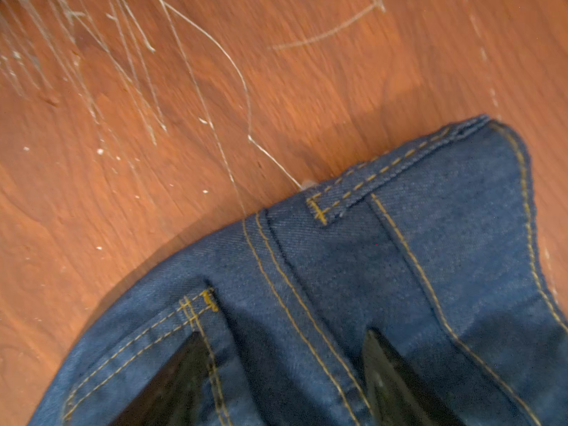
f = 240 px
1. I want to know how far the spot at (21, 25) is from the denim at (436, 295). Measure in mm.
Approx. 207 millimeters.
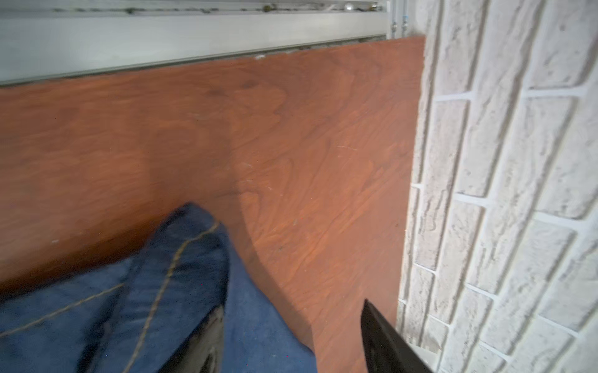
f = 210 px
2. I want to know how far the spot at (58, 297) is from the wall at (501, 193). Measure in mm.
Approx. 466 millimeters.
